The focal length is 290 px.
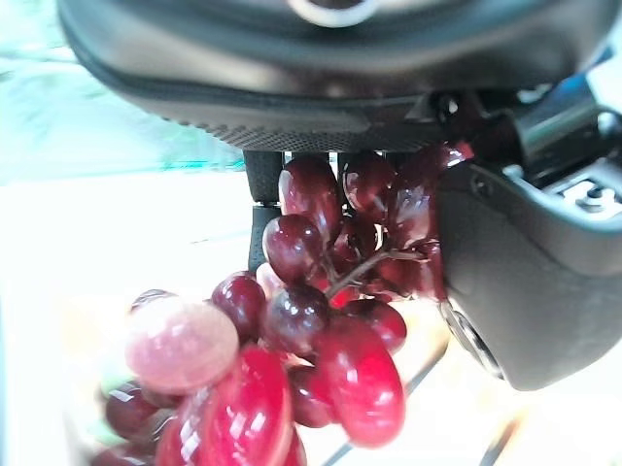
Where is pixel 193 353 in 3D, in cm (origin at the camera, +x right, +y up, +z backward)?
(-2.8, -2.3, -6.1)

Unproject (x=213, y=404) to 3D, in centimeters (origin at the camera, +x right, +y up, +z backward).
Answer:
(-2.3, -3.3, -6.0)

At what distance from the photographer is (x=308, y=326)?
0.241 ft

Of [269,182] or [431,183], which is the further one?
[269,182]

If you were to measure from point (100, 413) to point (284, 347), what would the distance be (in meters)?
0.071

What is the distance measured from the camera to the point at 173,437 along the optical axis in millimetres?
64

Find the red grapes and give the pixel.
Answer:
(321,311)

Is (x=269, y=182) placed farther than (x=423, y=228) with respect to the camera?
Yes

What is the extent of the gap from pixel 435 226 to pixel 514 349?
0.037 meters

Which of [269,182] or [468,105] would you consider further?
[269,182]

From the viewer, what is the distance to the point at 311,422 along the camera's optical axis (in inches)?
2.82

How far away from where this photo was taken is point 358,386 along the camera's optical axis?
6.7cm

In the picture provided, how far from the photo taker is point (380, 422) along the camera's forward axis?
0.216 feet

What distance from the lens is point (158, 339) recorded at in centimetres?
6.0

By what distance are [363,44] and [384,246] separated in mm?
62

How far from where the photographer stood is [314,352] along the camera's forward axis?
0.073 metres

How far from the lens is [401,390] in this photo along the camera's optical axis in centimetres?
7.0

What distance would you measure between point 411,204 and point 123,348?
0.077m
